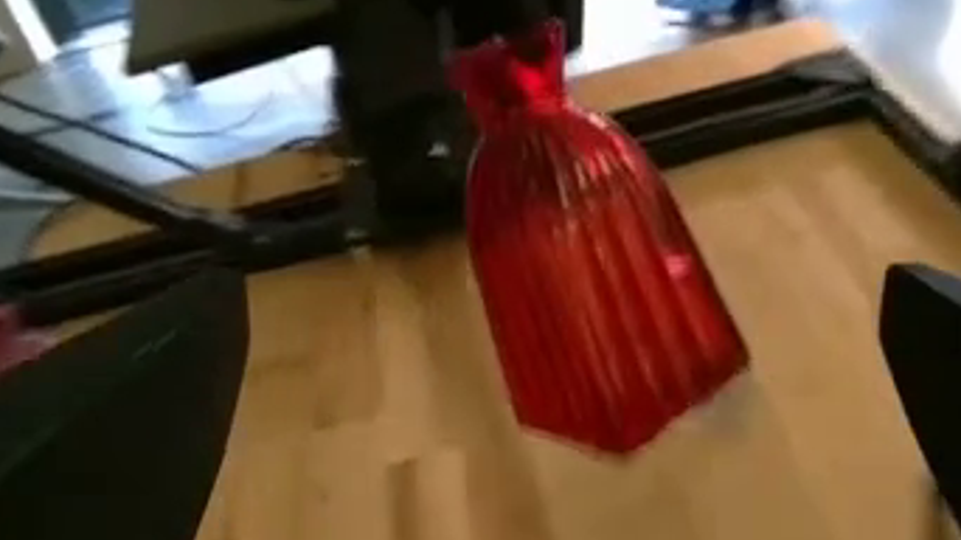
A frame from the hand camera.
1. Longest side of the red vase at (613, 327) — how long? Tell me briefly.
Somewhere around 11.0 cm.
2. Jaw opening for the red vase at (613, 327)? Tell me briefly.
roughly 5.7 cm
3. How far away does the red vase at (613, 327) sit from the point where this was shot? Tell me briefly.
It's roughly 22.9 cm from the lens.
